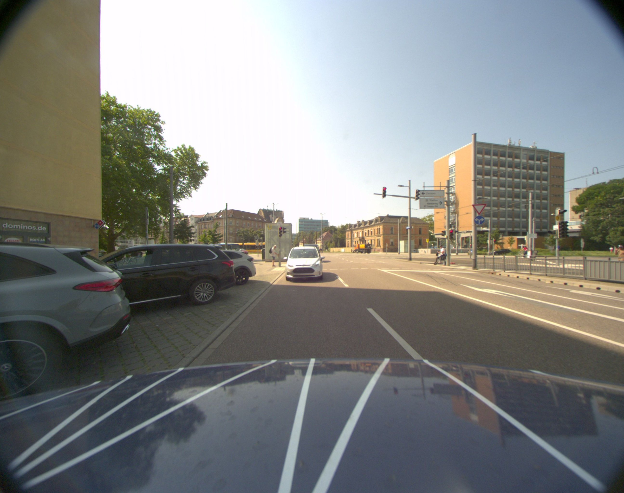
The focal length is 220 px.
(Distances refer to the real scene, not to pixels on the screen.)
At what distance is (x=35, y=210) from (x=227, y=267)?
12040 millimetres

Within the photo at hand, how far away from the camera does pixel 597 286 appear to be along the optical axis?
27.3 feet

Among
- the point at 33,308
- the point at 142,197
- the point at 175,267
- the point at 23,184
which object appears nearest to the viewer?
the point at 33,308

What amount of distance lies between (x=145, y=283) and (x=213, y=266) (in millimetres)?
1561

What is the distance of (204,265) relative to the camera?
599 cm

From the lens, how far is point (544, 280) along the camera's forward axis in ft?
33.2

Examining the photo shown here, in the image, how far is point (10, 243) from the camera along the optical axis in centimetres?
990

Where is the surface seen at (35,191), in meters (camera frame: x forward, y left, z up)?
(10.67, 13.54, 2.78)

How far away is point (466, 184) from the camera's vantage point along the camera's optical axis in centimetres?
7832

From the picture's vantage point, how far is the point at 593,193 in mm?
60280

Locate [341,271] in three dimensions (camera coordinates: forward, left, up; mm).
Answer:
(13909, -1813, -1458)

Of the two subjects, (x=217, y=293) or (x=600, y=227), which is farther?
(x=600, y=227)

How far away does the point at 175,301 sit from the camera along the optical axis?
547 cm

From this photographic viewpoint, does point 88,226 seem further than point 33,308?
Yes

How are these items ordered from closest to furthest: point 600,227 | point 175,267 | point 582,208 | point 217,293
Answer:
point 217,293 → point 175,267 → point 600,227 → point 582,208

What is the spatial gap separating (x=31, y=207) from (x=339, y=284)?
15.1 m

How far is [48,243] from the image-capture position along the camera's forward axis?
11.3 meters

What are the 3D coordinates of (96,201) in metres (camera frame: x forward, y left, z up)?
(13.77, 13.63, 2.97)

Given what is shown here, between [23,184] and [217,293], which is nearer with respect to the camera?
[217,293]

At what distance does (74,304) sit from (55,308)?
151mm

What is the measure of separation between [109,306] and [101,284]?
588mm

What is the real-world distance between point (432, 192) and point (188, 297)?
18377mm

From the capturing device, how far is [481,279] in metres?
10.8
